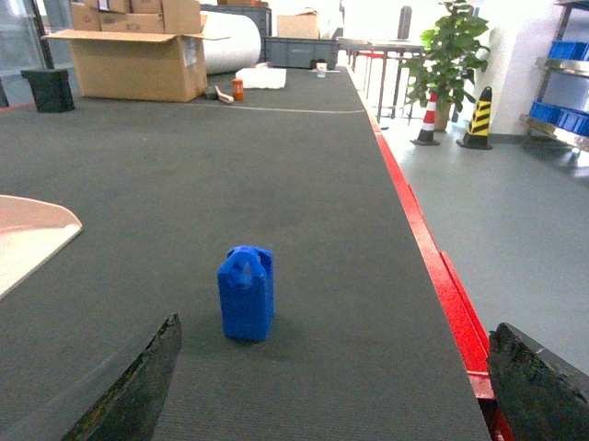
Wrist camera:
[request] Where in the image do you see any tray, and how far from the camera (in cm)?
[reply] (x=28, y=234), 53.4cm
